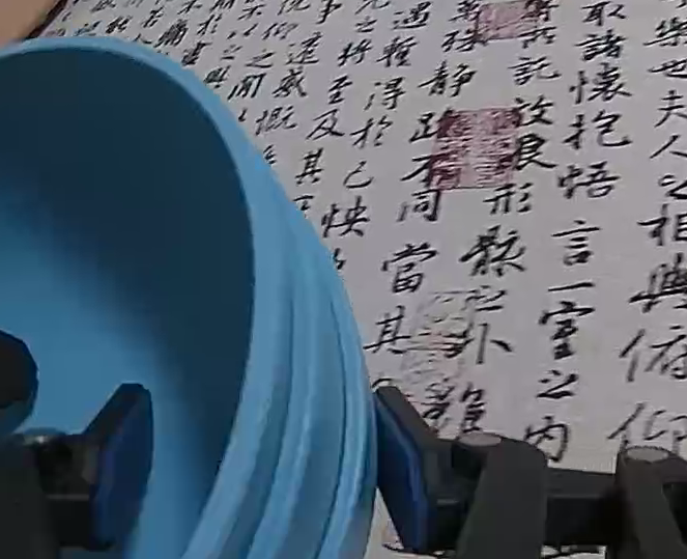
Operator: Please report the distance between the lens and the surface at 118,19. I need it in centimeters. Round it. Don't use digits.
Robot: Fifty-five centimetres.
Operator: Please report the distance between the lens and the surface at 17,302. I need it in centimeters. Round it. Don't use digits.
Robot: Seventeen centimetres.
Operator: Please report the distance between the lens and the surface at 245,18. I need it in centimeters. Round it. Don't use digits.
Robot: Forty-eight centimetres.
